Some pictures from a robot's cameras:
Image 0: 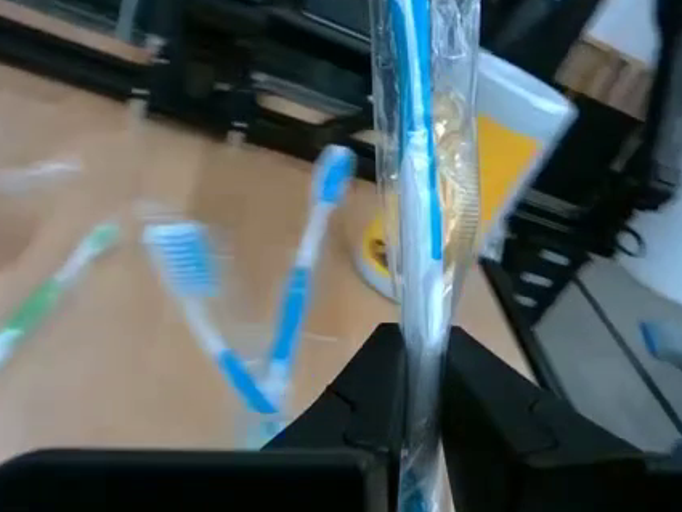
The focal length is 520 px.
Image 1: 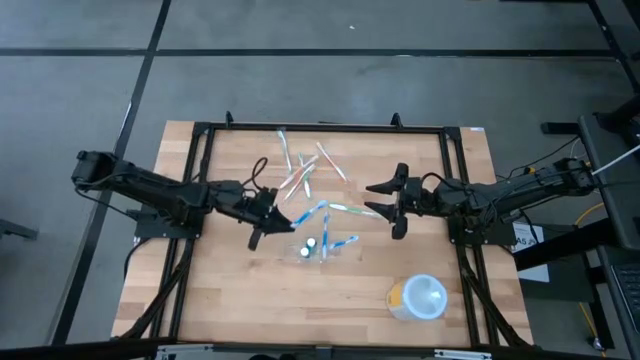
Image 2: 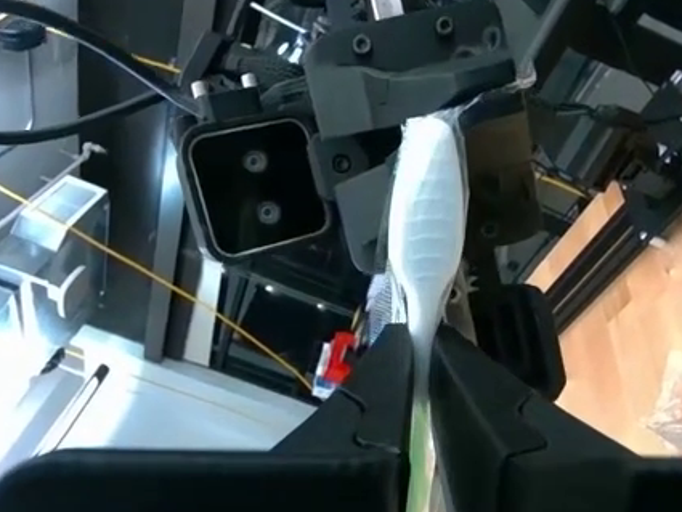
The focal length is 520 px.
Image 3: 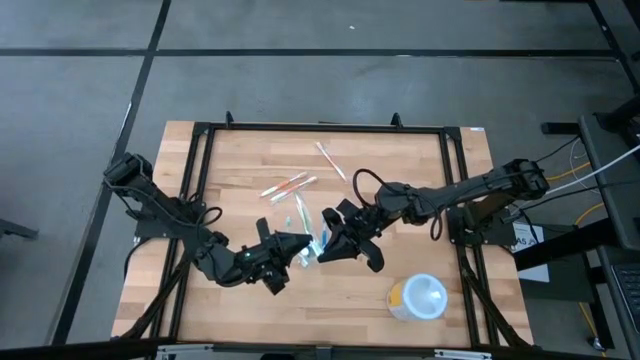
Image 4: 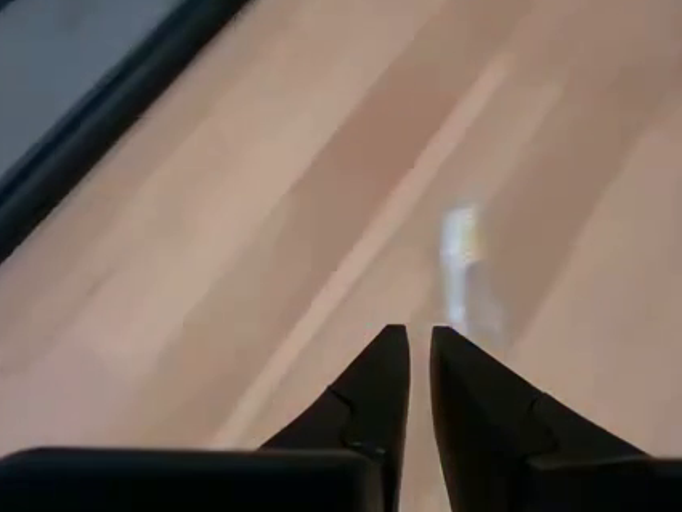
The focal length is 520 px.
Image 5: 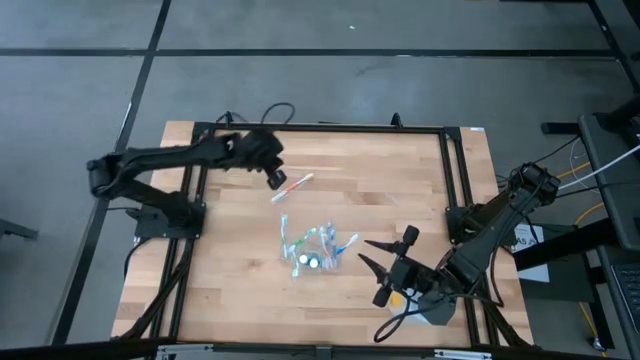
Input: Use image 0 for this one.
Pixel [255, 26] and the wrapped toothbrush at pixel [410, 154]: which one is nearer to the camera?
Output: the wrapped toothbrush at pixel [410, 154]
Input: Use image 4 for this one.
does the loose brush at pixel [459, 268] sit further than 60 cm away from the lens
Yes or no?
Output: no
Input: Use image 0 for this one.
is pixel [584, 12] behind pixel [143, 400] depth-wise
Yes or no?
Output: yes
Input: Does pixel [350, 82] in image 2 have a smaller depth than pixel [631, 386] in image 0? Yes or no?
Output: yes
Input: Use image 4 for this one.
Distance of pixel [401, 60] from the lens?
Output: approximately 31.5 cm
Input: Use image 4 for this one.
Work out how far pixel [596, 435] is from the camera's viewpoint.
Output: approximately 6.1 cm
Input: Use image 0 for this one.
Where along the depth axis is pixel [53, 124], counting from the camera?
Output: approximately 50.3 cm
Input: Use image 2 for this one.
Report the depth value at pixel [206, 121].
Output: approximately 17.8 cm
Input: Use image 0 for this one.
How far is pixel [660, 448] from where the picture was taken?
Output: approximately 193.6 cm
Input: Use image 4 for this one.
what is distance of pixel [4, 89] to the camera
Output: approximately 146.6 cm
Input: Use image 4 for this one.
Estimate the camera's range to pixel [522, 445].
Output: approximately 5.9 cm
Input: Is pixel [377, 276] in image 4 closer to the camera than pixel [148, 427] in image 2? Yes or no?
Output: yes
